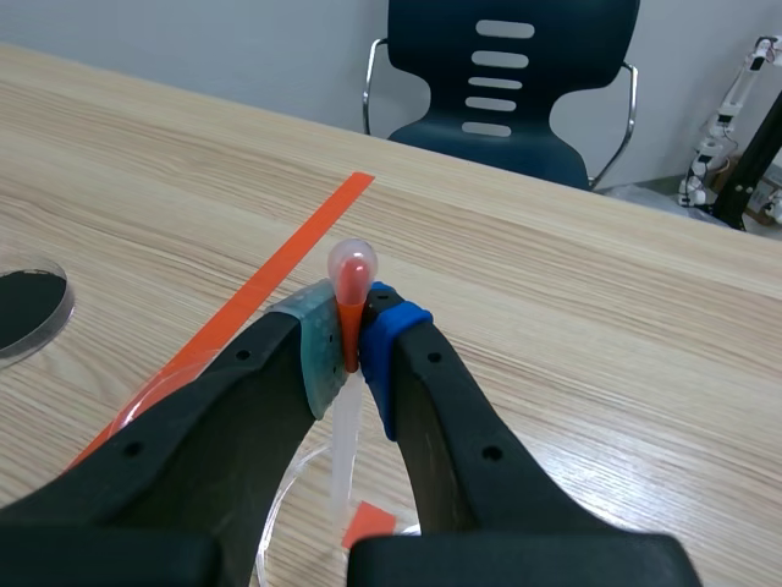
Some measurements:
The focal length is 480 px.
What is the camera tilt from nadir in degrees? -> 44 degrees
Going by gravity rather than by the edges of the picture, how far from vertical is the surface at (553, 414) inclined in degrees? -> 90 degrees
